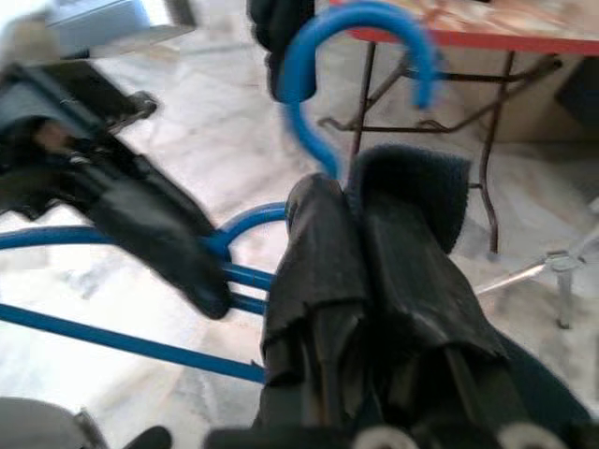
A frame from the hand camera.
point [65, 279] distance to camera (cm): 87
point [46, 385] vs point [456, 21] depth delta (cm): 31
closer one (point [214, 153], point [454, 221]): point [454, 221]
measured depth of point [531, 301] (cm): 97
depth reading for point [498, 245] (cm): 107
